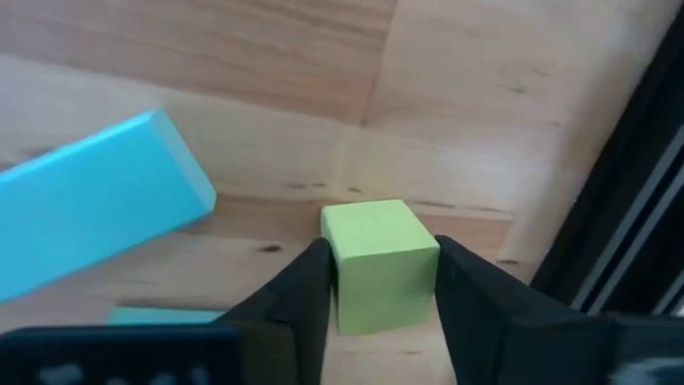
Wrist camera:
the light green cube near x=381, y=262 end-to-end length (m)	0.040
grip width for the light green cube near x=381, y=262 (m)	0.028
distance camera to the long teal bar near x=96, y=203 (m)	0.086
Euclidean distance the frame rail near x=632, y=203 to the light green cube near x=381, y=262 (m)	0.106
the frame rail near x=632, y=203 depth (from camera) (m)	0.131
